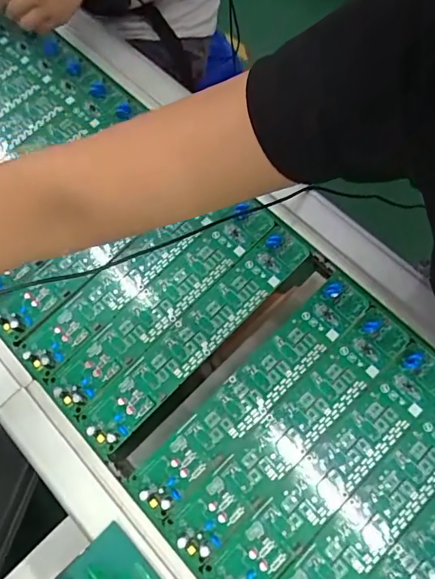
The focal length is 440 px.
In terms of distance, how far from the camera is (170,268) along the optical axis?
0.458 meters

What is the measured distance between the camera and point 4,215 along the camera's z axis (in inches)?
9.92

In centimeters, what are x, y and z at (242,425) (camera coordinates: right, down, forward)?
(2.3, 12.5, 40.5)

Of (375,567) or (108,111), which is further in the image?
(108,111)

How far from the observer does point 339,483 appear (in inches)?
15.09

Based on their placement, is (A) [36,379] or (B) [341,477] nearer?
(B) [341,477]

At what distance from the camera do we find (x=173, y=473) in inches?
15.50

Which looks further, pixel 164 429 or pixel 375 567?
pixel 164 429

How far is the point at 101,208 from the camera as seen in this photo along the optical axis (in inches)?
10.19

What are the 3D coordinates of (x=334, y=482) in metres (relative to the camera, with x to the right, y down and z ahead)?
(0.102, 0.168, 0.384)

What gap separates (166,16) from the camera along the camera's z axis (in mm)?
707

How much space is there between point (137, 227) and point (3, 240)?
7.8 cm

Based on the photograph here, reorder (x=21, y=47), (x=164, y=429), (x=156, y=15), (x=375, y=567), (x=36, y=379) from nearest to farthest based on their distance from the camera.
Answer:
(x=375, y=567) → (x=36, y=379) → (x=164, y=429) → (x=21, y=47) → (x=156, y=15)

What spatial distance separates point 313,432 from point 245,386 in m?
0.073

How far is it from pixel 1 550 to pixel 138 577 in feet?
0.522

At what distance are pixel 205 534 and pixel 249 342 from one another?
0.750 feet

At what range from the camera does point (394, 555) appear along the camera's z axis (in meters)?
0.364

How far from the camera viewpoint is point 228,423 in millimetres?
406

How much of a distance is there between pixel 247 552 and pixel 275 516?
3.6cm

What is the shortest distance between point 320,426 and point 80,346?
9.52 inches

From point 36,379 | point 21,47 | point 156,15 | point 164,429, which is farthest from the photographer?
point 156,15

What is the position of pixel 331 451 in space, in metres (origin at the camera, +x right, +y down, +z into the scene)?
(0.101, 0.144, 0.391)

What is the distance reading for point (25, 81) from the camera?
1.807 ft
